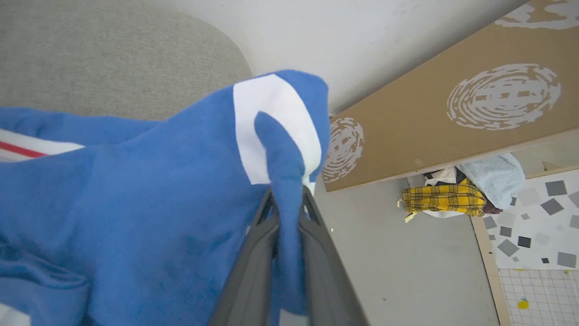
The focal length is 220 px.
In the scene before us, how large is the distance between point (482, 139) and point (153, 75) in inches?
21.90

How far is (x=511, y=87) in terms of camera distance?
380mm

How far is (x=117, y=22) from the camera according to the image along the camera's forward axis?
0.227 metres

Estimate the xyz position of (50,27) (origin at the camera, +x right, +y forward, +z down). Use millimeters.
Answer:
(-213, 186, -121)

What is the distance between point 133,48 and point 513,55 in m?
0.588

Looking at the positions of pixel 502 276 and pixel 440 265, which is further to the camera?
pixel 502 276

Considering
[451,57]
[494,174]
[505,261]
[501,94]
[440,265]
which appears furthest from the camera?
[505,261]

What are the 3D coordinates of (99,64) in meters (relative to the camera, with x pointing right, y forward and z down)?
(-0.173, 0.199, -0.090)

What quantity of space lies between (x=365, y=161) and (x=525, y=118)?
338 millimetres

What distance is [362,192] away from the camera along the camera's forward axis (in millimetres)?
809

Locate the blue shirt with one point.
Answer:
[136, 194]

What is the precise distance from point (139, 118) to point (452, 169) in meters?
0.962

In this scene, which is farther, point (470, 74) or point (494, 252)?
point (494, 252)

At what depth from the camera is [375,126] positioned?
614 mm

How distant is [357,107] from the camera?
660 millimetres

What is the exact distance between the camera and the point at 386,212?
2.765 ft

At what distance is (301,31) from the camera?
1.426ft

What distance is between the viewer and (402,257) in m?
0.803
